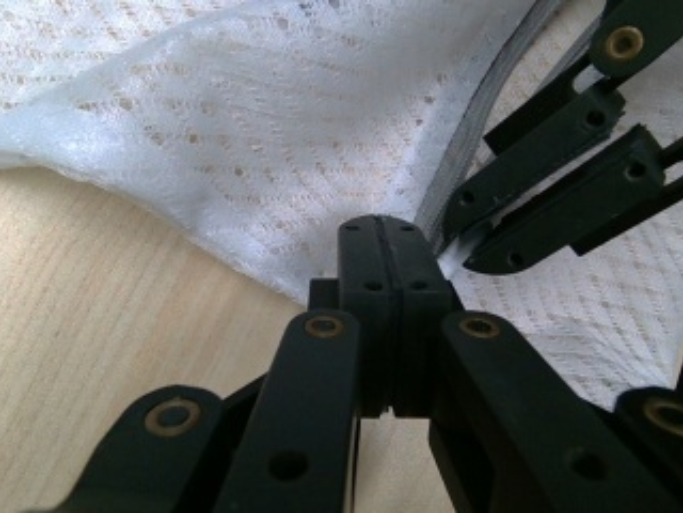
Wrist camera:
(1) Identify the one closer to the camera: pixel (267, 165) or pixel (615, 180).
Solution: pixel (615, 180)
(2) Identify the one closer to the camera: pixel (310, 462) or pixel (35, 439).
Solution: pixel (310, 462)
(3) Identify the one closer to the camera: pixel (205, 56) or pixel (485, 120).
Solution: pixel (205, 56)
